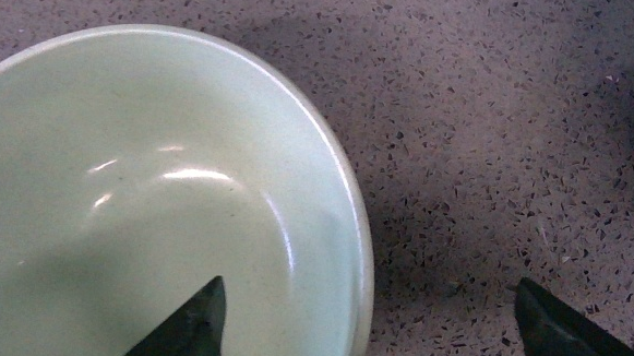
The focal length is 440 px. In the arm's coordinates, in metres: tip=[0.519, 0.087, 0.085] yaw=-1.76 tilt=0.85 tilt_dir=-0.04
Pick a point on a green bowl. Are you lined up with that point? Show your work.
Green bowl: at (153, 163)
Going straight down, the gripper lands at: (360, 288)
Offset right in the image ≈ -0.070 m
Offset up in the image ≈ 0.043 m
Image right, in the arm's axes = (cos(yaw), sin(yaw)) = (cos(-1.76), sin(-1.76)) = (-0.188, -0.982)
Image up, in the arm's axes = (-sin(yaw), cos(yaw)) = (0.982, -0.188)
Move = offset right · image right + offset up · image up = -0.070 · (-0.188, -0.982) + 0.043 · (0.982, -0.188) = (0.055, 0.061) m
Target = tip + move = (0.519, 0.087) + (0.055, 0.061) = (0.574, 0.148) m
Length of the move = √(0.055² + 0.061²) = 0.082 m
Lined up (within 0.02 m)? 0.082 ≥ 0.02, so no
